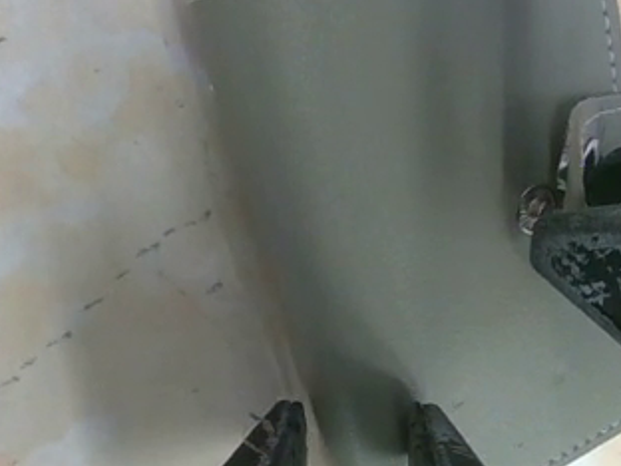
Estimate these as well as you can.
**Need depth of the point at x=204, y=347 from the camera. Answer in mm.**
145

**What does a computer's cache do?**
It keeps recently or frequently used data close at hand so the computer can get to it faster.

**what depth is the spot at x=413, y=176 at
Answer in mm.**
141

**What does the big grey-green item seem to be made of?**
It looks like smooth leather or a leather-like material.

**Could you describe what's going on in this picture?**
A smooth grey-green item with stitched edges fills much of the view, lying on a pale, mottled surface with a line of small dark marks. At the right there is a worn black piece with a small metal stud or rivet beside it. Two dark gripper fingertips poke in from the bottom edge.

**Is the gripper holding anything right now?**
It doesn't appear to be gripping anything, as its two dark fingertips are apart at the bottom of the view, over or near the grey-green item.

